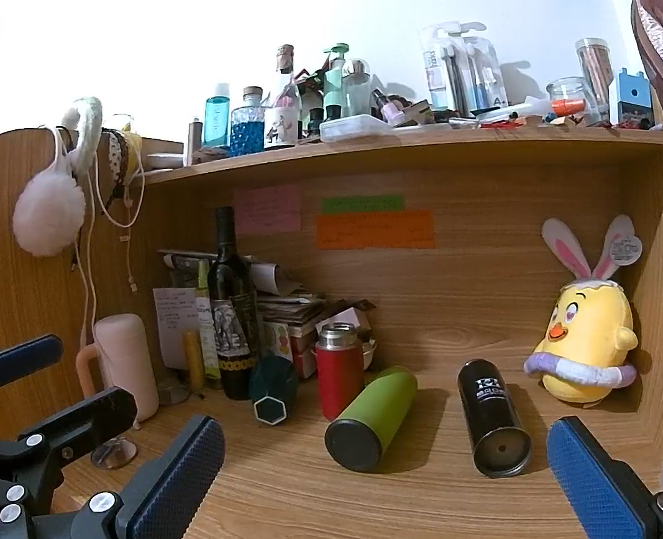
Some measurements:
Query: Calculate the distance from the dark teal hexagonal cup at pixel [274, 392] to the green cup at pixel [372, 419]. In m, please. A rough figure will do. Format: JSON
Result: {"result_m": 0.16}
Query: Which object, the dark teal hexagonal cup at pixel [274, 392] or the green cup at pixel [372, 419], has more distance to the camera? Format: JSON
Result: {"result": "dark teal hexagonal cup"}
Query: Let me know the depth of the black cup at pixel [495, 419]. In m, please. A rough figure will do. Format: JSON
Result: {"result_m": 0.34}
